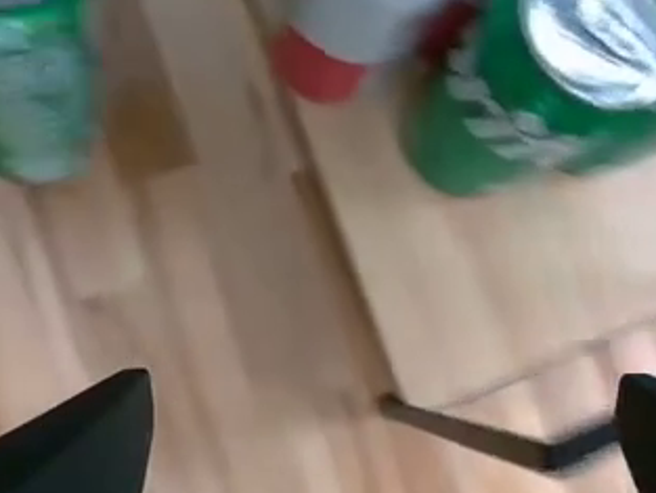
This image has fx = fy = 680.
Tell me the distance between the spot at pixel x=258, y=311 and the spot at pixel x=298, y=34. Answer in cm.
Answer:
14.6 centimetres or so.
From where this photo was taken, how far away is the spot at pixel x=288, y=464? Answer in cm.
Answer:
It's 34.9 centimetres away.
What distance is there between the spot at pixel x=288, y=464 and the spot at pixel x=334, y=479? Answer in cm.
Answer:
~2.6 centimetres
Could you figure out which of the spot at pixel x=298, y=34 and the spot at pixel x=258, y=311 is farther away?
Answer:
My answer is the spot at pixel x=258, y=311.
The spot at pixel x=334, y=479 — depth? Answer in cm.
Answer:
35.3 centimetres, roughly.
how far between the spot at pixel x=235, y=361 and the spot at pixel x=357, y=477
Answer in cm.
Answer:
I'd say 8.9 centimetres.
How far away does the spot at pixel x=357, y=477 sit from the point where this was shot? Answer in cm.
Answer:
35.6 centimetres from the camera.
